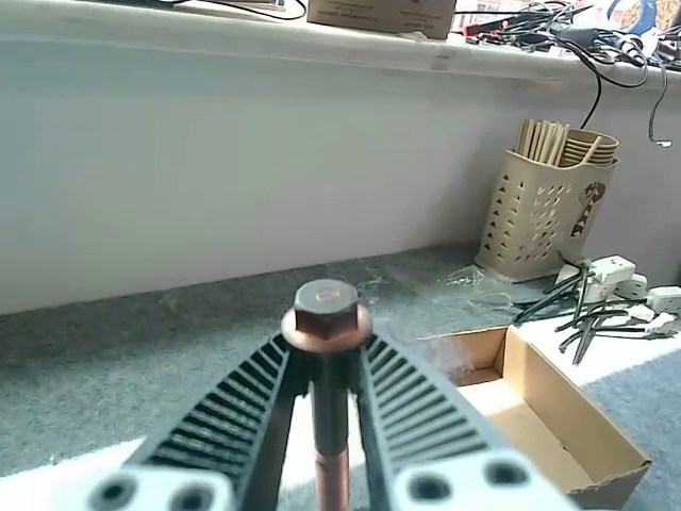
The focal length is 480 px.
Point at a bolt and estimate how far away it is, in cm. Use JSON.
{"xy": [325, 303], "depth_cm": 11.7}
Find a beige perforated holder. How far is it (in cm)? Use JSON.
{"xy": [545, 207], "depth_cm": 60.5}
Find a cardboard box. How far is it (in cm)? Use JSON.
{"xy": [394, 16], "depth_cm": 51.6}
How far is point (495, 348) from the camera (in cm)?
44.7
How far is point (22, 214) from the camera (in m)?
0.412
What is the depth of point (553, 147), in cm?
61.1
